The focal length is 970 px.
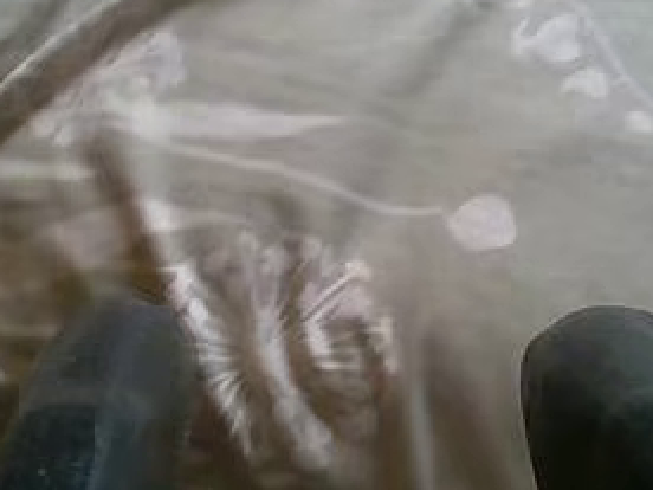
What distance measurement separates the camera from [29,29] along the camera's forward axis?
32.9cm

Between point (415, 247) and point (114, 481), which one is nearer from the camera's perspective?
point (114, 481)

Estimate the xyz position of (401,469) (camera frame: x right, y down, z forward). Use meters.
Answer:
(0.024, 0.075, 0.310)

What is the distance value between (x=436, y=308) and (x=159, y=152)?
0.11 meters

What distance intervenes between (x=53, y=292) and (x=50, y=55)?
8.2cm

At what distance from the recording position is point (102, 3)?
33.3 centimetres

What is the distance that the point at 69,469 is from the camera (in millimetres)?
64

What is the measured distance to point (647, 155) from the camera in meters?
0.33

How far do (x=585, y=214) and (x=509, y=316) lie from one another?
44mm

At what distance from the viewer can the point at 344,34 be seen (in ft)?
1.11

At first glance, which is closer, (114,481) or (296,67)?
(114,481)

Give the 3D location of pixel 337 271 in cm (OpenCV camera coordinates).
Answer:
(0.3, 0.9, 31.3)

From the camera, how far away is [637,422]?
75 mm

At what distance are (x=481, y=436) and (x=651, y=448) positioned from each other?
23.8cm

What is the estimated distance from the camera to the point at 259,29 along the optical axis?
0.34 metres

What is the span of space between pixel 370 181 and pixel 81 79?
4.14 inches

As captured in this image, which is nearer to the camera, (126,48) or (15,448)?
(15,448)

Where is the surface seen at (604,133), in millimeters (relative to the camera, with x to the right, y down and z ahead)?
(94, -37, 327)

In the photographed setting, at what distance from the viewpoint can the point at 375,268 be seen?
1.025 ft

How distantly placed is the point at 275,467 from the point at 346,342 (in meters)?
0.05

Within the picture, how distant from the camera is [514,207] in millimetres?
317
